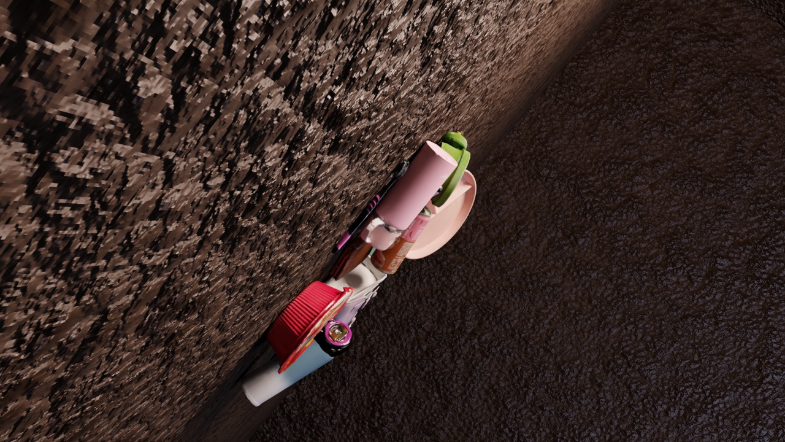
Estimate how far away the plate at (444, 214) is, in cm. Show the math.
Edges: (472, 174), (406, 258)
True size across the line of sight ≈ 23.0 cm
Size in the image = √((472 − 406)² + (258 − 174)²) = 107 px
Focal length ≈ 560 px
Distance = focal length × true size / size in the image = 560 × 23.0 / 107 = 120.4 cm
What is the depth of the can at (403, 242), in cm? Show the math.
Edges: (375, 267), (431, 211)
True size across the line of sight ≈ 15.2 cm
Size in the image = √((431 − 375)² + (267 − 211)²) = 79 px
Distance = focal length × true size / size in the image = 560 × 15.2 / 79 = 107.7 cm
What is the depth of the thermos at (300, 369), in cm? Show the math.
Edges: (246, 396), (322, 349)
True size across the line of sight ≈ 17.4 cm
Size in the image = √((322 − 246)² + (396 − 349)²) = 89 px
Distance = focal length × true size / size in the image = 560 × 17.4 / 89 = 109.5 cm
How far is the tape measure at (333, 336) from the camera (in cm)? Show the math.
Edges: (346, 324), (324, 351)
True size across the line of sight ≈ 6.0 cm
Size in the image = √((346 − 324)² + (351 − 324)²) = 35 px
Distance = focal length × true size / size in the image = 560 × 6.0 / 35 = 96.0 cm
